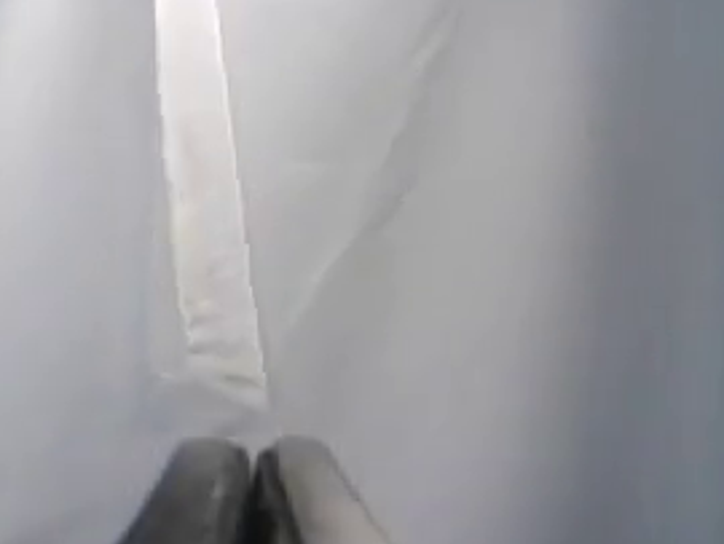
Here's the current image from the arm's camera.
(1) How far from the camera would you say point (159, 121) is?
Solution: 108.8cm
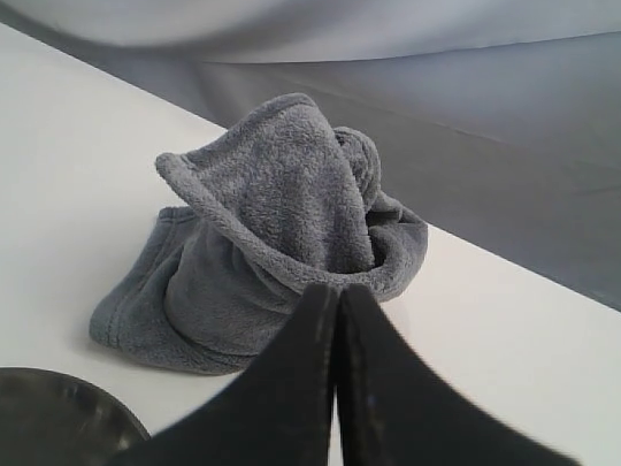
(2) How far from the camera would you say the towel at pixel (268, 233) is?
Solution: 37.7cm
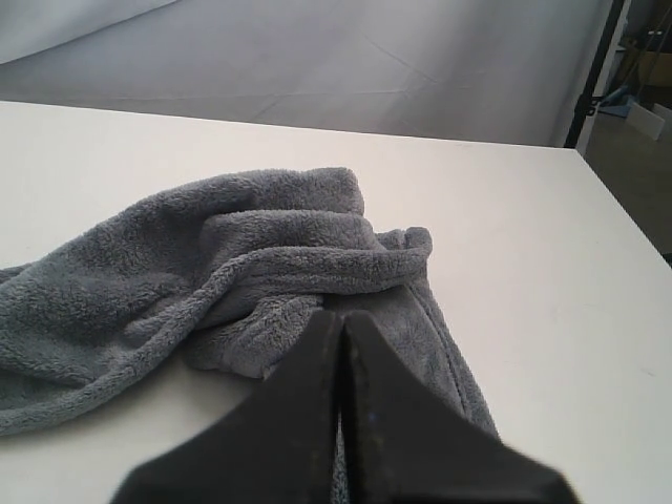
(3) How far from the camera would you say point (492, 261) is?
Solution: 45.8cm
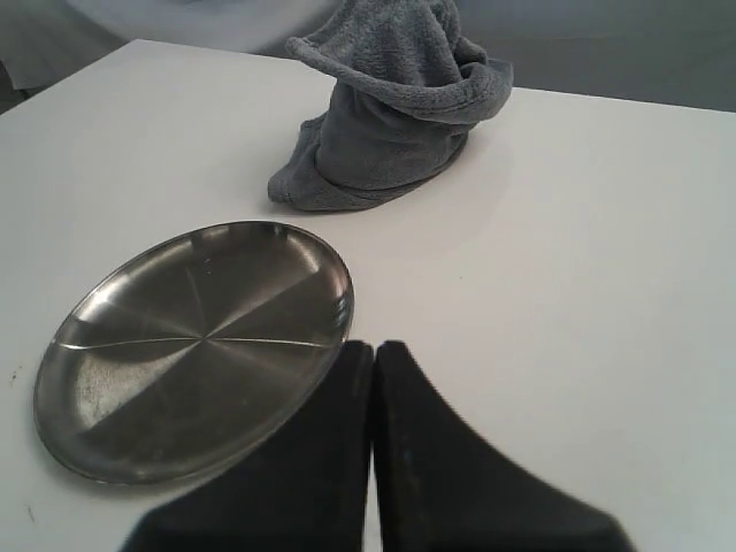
(4) How far from the camera would you say point (190, 200) is?
Solution: 62.8cm
